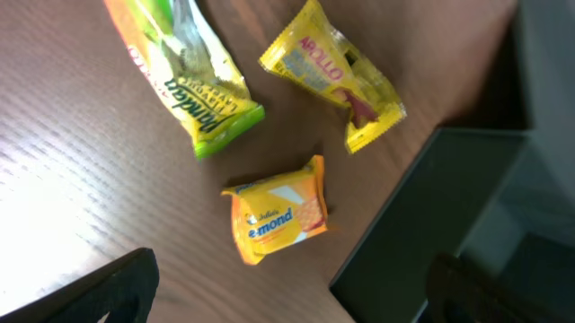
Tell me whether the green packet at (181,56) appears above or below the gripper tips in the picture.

above

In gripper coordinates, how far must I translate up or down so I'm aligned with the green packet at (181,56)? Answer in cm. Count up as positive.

5

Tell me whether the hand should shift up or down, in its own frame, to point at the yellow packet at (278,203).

down

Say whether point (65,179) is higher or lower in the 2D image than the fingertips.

higher

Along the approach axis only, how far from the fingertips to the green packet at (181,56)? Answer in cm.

10

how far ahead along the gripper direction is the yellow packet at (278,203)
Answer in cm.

10

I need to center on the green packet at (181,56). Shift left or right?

left

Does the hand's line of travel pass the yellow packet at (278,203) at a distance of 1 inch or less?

no

